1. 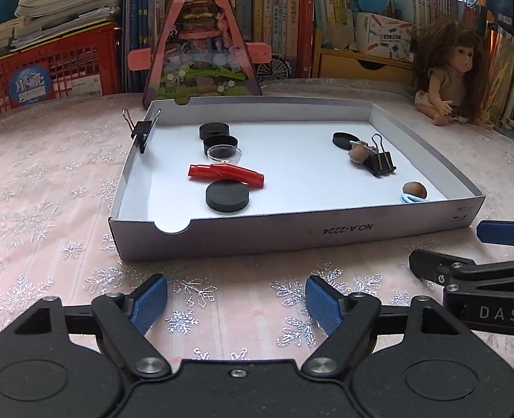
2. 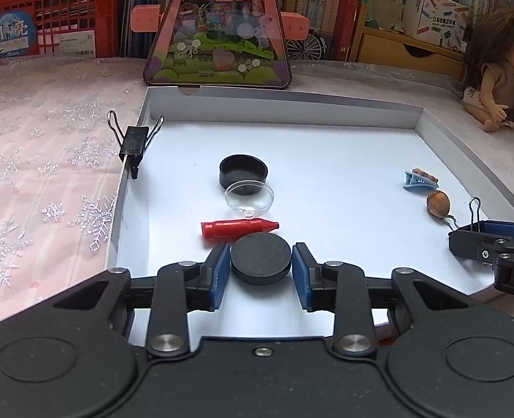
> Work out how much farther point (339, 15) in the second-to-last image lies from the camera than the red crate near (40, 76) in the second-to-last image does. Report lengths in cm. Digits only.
13.1
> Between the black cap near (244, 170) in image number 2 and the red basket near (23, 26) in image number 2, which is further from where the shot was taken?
red basket
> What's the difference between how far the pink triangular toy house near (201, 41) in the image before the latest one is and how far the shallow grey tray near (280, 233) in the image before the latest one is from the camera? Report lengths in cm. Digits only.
20.7
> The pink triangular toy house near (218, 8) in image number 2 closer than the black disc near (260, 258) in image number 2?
no
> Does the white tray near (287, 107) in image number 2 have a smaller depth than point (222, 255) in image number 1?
no
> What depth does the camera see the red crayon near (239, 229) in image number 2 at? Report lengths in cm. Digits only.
18.7
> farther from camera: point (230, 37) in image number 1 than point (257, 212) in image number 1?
yes
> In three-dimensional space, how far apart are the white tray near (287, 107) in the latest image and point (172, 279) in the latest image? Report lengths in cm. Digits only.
24.1
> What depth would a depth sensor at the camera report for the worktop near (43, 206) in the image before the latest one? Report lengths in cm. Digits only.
20.8
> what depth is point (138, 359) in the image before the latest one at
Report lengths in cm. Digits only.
5.9
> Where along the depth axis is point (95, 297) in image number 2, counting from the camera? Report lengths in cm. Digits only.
8.6
